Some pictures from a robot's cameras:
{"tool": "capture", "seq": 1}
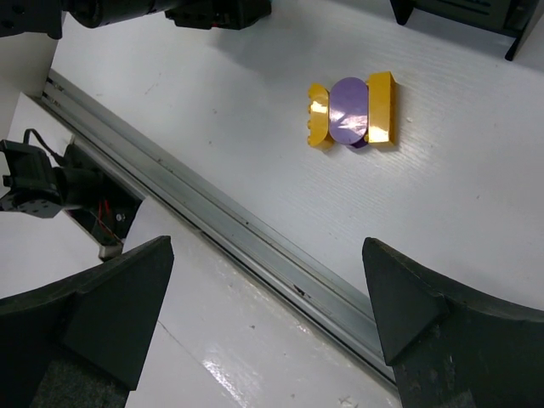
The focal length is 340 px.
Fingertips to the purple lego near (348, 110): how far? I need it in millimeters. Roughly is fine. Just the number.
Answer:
205
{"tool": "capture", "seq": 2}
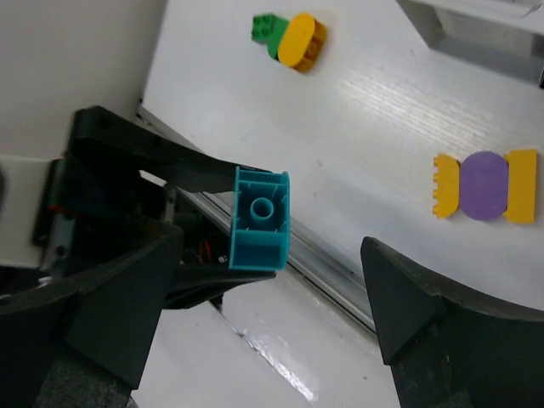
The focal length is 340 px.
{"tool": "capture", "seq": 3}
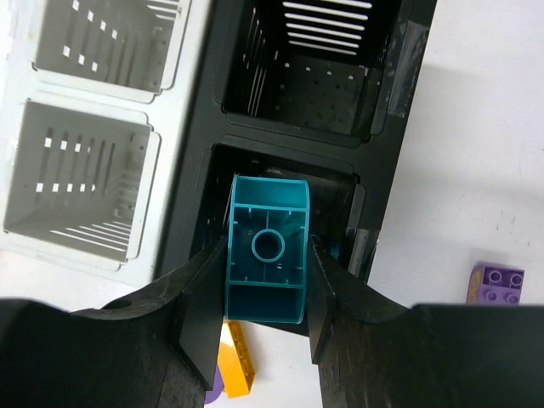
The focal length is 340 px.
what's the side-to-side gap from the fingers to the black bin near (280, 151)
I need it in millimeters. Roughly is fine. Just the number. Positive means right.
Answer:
6
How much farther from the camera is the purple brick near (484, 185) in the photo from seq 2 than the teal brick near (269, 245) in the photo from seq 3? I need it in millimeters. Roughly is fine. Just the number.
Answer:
156
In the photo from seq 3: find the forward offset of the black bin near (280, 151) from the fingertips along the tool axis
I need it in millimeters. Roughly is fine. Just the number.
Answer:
45
